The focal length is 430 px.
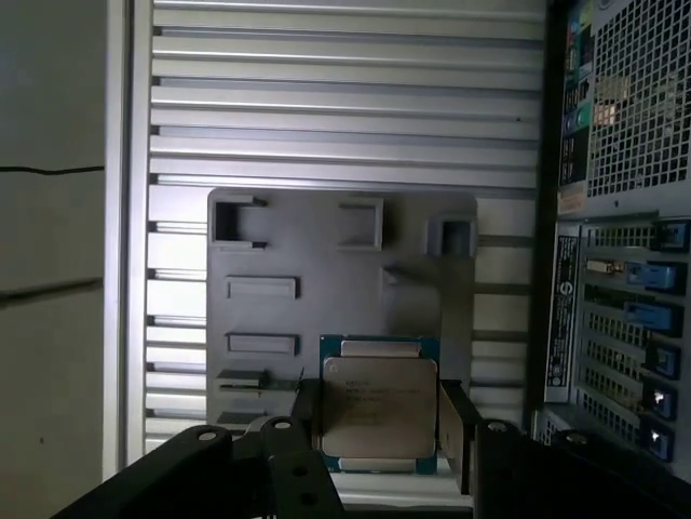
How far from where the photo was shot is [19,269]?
3.940 feet

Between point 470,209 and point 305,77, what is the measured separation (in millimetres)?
172

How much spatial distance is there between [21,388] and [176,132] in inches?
49.98

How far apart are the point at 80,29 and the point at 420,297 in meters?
1.397

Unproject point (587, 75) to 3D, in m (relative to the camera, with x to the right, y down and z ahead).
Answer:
(0.166, -0.130, 0.291)

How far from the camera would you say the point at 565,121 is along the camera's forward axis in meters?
0.320

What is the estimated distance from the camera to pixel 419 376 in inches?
6.18

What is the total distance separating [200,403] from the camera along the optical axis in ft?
1.189

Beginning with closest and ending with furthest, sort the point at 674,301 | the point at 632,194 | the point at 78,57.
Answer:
the point at 674,301 < the point at 632,194 < the point at 78,57

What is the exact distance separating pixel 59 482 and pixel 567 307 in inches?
58.64

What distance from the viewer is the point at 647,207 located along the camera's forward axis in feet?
0.747

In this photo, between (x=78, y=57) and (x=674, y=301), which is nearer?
(x=674, y=301)

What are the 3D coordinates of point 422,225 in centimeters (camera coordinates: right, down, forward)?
(6.2, -3.2, 34.5)

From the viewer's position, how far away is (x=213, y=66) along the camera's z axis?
1.139 feet

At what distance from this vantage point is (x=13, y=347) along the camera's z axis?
121.2 cm

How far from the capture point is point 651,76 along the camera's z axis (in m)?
0.228

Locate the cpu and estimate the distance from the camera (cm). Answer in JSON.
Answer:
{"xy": [380, 415], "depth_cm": 15.8}

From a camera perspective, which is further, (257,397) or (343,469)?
(257,397)
